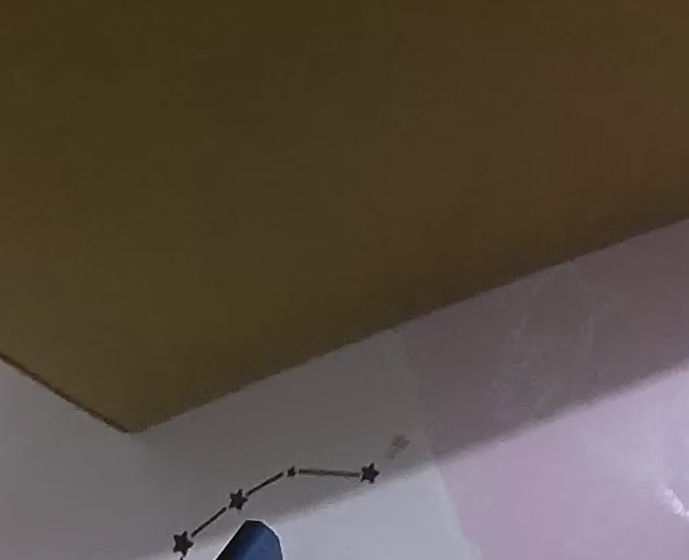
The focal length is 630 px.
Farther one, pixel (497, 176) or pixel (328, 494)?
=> pixel (328, 494)
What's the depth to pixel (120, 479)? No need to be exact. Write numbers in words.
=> one hundred forty-six millimetres
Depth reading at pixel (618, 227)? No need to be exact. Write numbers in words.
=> one hundred thirty-one millimetres
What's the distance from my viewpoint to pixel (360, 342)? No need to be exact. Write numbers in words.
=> one hundred forty-five millimetres
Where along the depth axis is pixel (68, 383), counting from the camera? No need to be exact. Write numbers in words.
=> one hundred twenty-seven millimetres
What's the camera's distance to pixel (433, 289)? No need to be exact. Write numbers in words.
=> one hundred thirty-five millimetres
